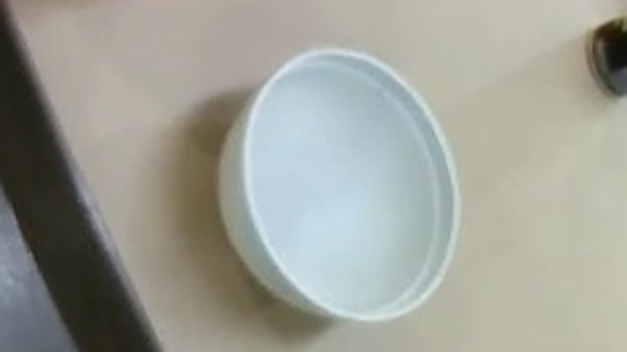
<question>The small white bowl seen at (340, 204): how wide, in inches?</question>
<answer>4.5 inches</answer>
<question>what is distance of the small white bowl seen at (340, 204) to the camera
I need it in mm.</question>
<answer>429 millimeters</answer>
